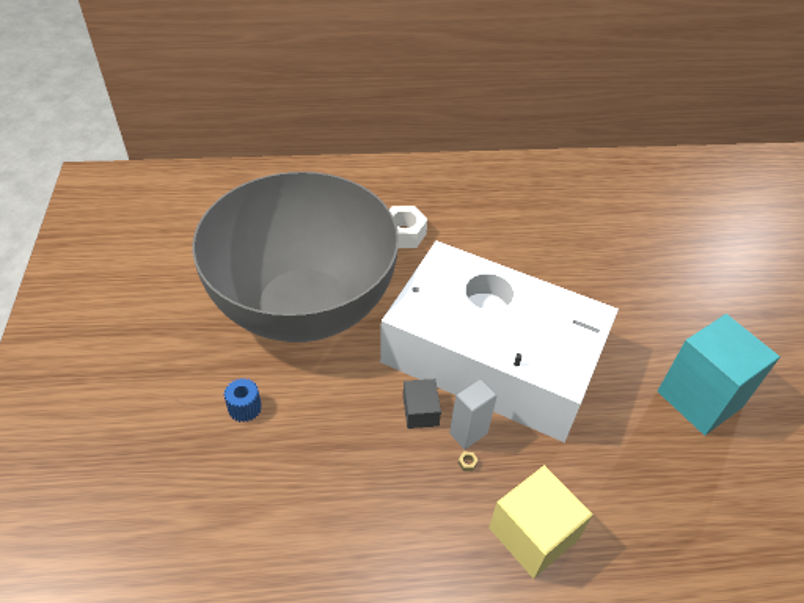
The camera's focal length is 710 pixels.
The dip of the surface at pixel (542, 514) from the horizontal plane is 0 deg.
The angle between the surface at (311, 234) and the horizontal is 50 deg.
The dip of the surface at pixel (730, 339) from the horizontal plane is 0 deg.
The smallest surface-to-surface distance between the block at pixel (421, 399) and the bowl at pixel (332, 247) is 0.060 meters.
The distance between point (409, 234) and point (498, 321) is 0.155 meters.
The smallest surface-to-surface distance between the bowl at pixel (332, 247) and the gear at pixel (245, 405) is 0.035 meters.
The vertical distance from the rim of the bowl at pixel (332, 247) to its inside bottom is 0.079 meters.
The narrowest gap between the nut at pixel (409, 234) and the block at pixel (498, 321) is 0.048 meters.
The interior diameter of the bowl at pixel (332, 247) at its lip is 0.162 meters.
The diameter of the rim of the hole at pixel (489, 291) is 0.039 meters.
